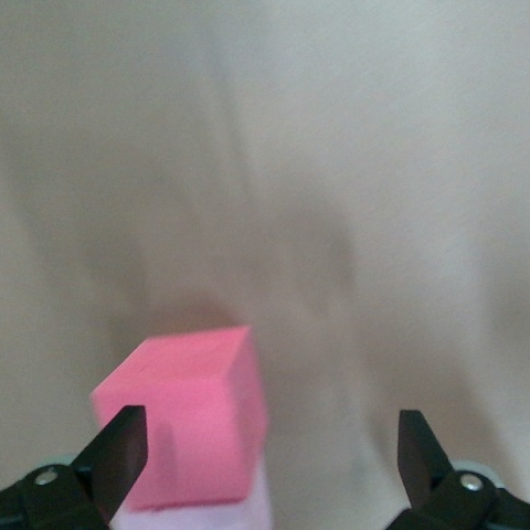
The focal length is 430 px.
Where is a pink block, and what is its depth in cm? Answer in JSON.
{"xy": [194, 381], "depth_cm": 17.0}
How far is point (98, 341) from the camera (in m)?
0.238
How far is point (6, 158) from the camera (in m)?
0.220
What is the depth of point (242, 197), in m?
0.219
